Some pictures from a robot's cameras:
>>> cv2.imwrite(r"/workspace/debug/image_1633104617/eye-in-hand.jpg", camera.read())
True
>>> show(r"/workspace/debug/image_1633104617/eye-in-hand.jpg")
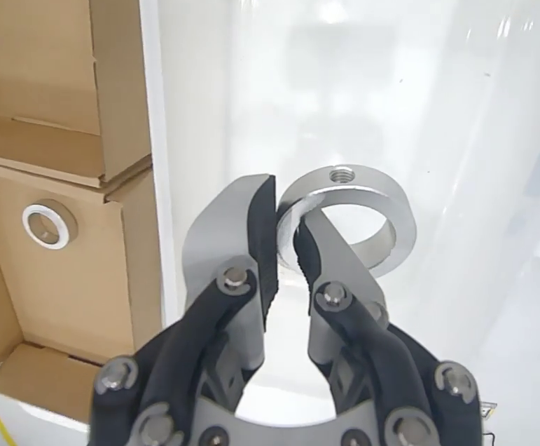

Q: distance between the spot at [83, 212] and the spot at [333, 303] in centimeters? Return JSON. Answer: {"answer_cm": 30.8}
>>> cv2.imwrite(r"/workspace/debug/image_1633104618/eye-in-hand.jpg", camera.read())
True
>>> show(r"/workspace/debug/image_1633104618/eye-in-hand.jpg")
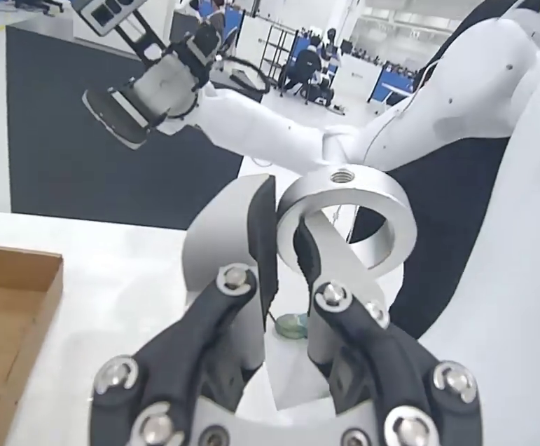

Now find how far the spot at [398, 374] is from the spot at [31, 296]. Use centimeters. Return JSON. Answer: {"answer_cm": 51.8}
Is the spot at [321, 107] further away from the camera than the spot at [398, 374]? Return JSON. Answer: {"answer": true}
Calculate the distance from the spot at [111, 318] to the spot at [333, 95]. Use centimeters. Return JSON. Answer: {"answer_cm": 689.3}
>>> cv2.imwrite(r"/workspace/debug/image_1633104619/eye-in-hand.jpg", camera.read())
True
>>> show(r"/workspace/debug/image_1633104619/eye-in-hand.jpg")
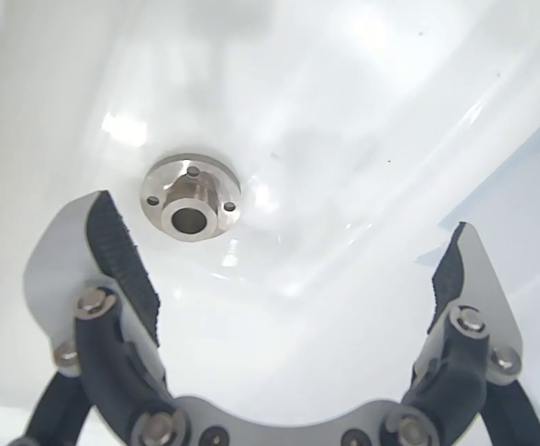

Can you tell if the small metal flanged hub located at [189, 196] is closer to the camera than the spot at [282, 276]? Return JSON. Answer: {"answer": true}
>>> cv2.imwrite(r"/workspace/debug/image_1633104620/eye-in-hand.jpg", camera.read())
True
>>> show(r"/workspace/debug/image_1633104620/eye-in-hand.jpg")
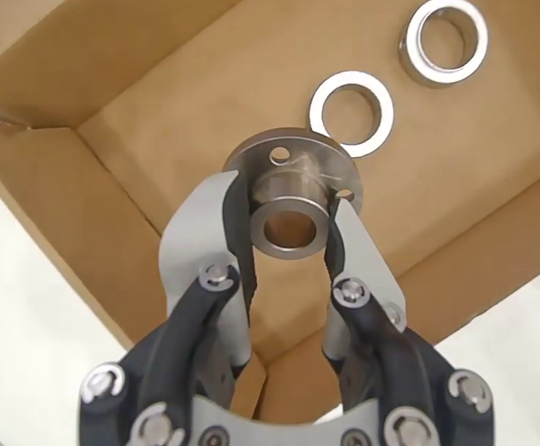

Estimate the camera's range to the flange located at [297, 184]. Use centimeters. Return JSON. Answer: {"answer_cm": 11.6}
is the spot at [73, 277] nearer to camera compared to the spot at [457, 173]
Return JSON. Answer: {"answer": true}
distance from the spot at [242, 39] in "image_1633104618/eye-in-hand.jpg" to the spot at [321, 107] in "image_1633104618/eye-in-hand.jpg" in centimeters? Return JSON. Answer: {"answer_cm": 203.2}
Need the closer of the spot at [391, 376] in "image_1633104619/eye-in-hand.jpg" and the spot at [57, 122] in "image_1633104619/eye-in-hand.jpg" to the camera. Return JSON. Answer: {"answer": "spot at [57, 122] in \"image_1633104619/eye-in-hand.jpg\""}
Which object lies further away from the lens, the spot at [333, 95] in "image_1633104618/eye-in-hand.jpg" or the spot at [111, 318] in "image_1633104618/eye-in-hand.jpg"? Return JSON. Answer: {"answer": "spot at [333, 95] in \"image_1633104618/eye-in-hand.jpg\""}
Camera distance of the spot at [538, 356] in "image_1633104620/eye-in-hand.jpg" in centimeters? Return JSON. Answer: {"answer_cm": 23.3}
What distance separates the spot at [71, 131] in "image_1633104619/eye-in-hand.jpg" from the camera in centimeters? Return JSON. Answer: {"answer_cm": 16.8}
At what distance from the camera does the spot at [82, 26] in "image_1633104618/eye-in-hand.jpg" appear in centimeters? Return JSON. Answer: {"answer_cm": 95.8}
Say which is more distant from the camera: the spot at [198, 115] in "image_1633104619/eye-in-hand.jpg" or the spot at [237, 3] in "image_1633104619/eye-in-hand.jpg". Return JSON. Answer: {"answer": "spot at [198, 115] in \"image_1633104619/eye-in-hand.jpg\""}
